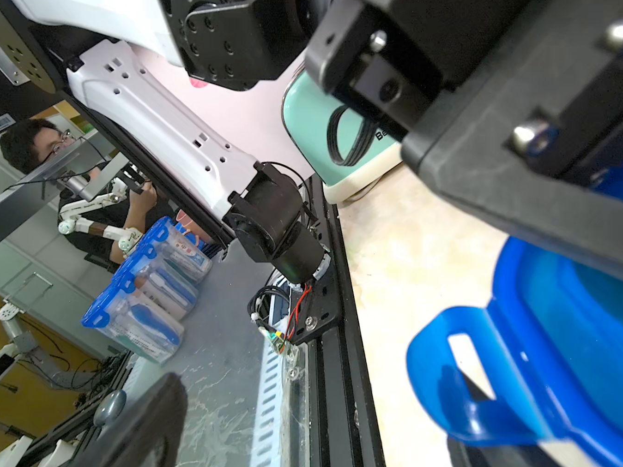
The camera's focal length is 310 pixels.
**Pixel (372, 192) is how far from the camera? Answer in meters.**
0.481 m.

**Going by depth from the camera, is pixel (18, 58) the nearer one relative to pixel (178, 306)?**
Yep.

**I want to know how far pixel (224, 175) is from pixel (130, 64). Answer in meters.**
0.138 m.

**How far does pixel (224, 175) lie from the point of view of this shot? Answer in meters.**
0.325 m.

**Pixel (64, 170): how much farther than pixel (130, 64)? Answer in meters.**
0.436 m.

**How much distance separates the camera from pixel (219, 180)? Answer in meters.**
0.323 m.

